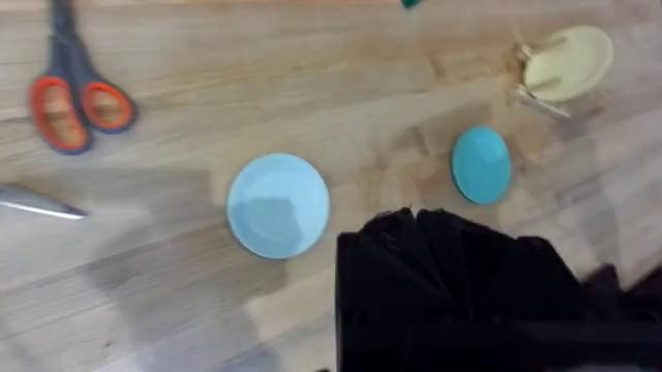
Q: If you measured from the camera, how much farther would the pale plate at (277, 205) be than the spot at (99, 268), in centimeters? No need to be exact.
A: Approximately 7cm.
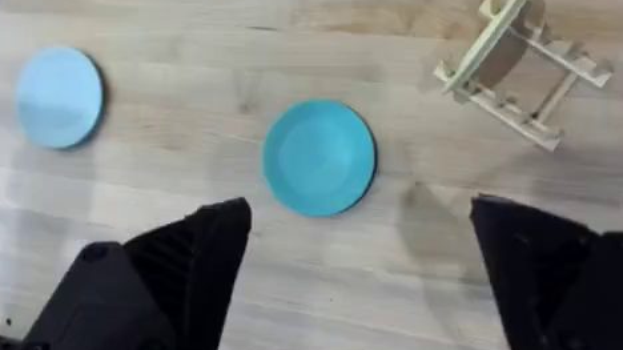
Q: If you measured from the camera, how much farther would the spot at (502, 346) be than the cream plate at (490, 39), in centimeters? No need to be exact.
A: Approximately 9cm.
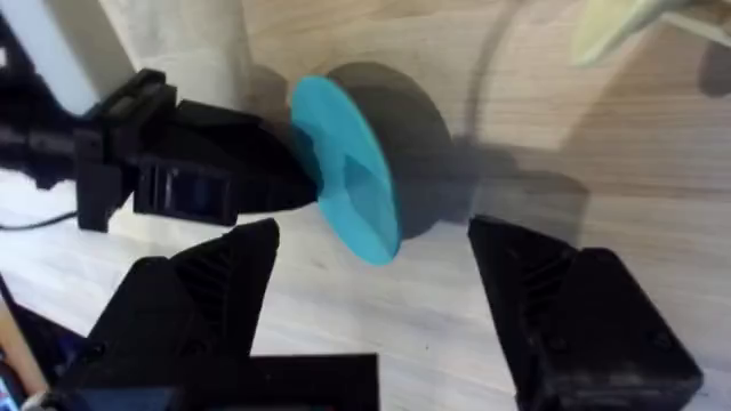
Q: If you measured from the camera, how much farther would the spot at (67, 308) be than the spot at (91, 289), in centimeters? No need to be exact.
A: Approximately 9cm.
